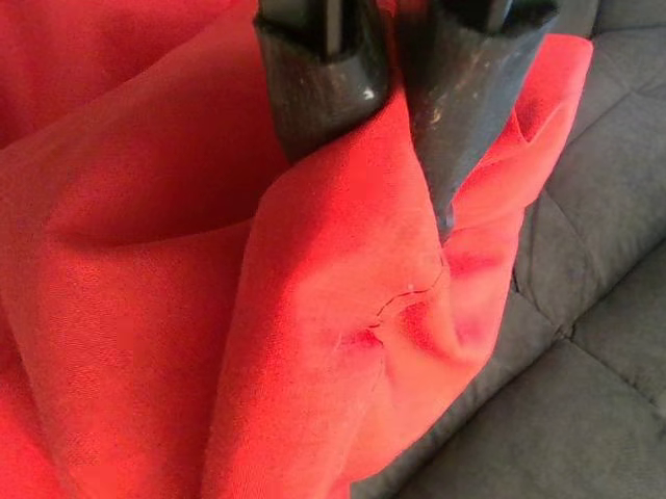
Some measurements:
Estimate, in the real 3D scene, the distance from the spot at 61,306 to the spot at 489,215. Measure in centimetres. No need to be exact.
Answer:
Around 10 centimetres.
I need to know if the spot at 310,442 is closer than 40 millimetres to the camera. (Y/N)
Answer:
N
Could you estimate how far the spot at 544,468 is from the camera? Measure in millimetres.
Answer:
Roughly 469 millimetres from the viewpoint.
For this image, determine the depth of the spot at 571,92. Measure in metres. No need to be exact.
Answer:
Roughly 0.09 metres.
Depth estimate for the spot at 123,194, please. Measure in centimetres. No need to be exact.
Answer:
The camera is 8 centimetres from the spot at 123,194.
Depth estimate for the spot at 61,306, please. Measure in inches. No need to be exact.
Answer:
3 inches or so.
